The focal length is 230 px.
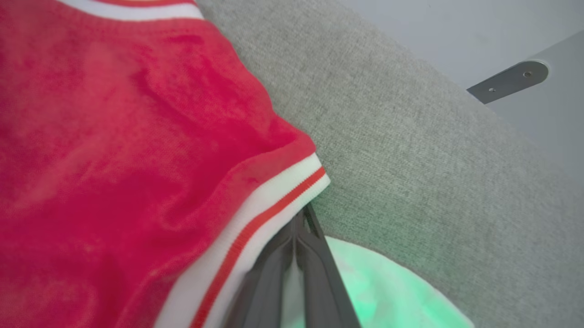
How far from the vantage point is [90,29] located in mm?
82

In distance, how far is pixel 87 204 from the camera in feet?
0.228

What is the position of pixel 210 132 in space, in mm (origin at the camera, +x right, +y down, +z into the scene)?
(-30, -11, 83)

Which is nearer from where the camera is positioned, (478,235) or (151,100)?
(151,100)

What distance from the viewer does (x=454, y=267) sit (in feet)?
0.355

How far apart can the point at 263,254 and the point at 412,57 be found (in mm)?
134

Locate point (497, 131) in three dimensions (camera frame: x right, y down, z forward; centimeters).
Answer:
(13.0, -2.0, 13.8)

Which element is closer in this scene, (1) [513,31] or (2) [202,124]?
(2) [202,124]

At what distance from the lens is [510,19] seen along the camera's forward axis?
226 millimetres

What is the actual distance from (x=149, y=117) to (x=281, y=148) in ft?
0.157

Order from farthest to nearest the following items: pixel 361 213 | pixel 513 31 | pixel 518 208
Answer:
1. pixel 513 31
2. pixel 518 208
3. pixel 361 213

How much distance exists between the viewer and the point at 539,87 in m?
0.301

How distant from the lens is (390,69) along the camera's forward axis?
0.122m

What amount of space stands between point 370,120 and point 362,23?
59mm

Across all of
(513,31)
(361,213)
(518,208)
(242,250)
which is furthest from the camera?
(513,31)

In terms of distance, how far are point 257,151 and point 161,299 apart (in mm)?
56

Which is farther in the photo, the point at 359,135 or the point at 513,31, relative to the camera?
the point at 513,31

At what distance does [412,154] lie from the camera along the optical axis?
0.371 feet

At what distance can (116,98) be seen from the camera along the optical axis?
0.079 metres

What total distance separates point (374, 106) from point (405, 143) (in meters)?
0.025

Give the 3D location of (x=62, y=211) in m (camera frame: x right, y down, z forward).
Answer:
(-0.071, 0.015, 0.067)

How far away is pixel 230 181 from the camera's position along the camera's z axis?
78 millimetres
